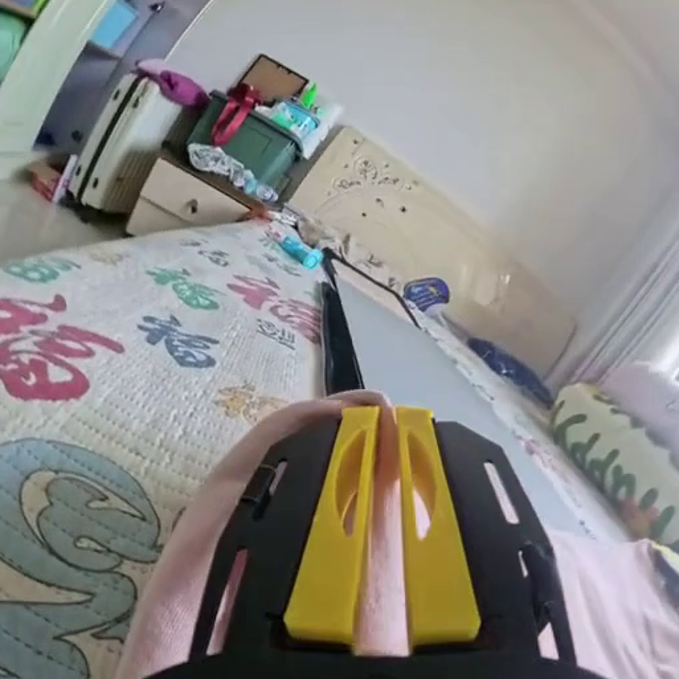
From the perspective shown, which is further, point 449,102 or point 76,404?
point 449,102

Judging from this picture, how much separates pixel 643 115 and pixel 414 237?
214.3 cm

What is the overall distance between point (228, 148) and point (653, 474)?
236.7 centimetres

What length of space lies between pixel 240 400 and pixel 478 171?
7.982ft

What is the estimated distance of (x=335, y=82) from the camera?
2.064 meters

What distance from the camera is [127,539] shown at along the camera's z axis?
0.175 metres

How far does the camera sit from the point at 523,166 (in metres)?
2.220

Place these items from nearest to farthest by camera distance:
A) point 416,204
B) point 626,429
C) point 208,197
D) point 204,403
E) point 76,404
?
point 76,404 < point 204,403 < point 626,429 < point 208,197 < point 416,204

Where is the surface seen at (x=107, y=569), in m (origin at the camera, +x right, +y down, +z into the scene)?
(-0.127, 0.113, 0.151)

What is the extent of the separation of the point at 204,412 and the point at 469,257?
7.756ft

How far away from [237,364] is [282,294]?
39.4cm

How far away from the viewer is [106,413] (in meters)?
0.246

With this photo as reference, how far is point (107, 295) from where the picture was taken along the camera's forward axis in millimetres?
383

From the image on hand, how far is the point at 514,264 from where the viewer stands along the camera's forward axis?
243.2cm

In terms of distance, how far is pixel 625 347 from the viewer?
6.347 feet

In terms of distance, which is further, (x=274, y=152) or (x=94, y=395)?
(x=274, y=152)

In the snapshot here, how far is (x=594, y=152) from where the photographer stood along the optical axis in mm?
2137

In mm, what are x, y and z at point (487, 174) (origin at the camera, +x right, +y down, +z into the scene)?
(941, -1130, 2251)

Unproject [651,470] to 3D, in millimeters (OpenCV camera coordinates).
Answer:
(1076, 415, 935)

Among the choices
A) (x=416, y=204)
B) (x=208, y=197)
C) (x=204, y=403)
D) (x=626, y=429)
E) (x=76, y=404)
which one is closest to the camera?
(x=76, y=404)

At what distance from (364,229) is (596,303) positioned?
1.808 m

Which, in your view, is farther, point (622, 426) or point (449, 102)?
point (449, 102)

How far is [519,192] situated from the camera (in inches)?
89.73
